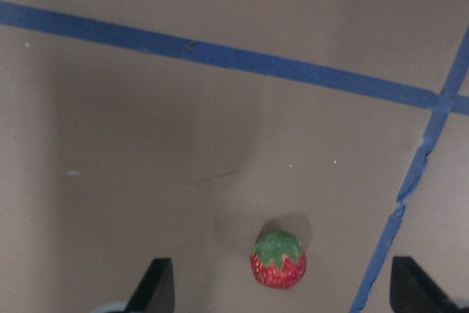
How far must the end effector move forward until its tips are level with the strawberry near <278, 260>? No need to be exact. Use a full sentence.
Depth-wise, along the approach, the strawberry near <278, 260> lies in front of the fingers by 4 cm.
